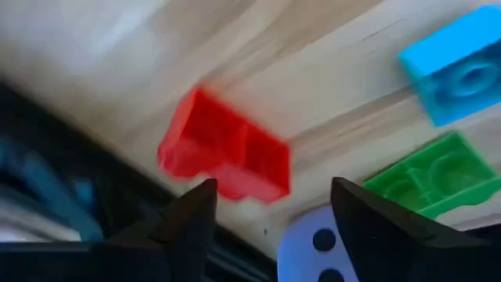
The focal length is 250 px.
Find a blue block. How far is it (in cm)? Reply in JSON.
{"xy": [451, 63], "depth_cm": 8.6}
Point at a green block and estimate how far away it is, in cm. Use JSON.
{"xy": [442, 179], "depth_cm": 13.3}
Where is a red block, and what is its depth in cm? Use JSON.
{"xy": [214, 144], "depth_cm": 10.5}
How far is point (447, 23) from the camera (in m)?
0.099
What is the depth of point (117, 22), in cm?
9.9
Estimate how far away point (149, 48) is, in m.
0.106
